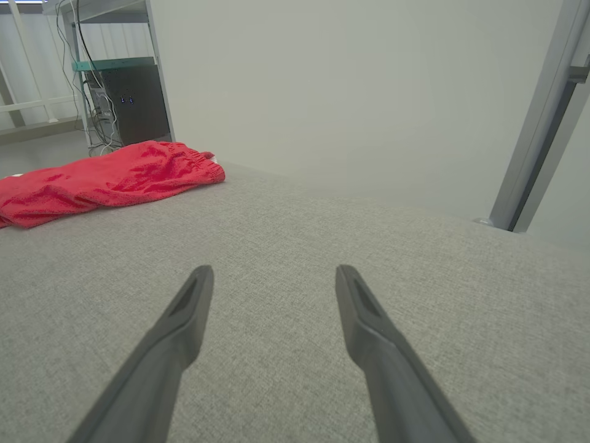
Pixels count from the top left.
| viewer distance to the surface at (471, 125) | 54.8 centimetres |
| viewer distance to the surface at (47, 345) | 14.8 centimetres |
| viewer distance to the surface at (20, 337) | 15.3 centimetres |
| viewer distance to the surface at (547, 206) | 51.1 centimetres |
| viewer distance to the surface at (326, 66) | 65.8 centimetres |
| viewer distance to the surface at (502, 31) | 48.0 centimetres |
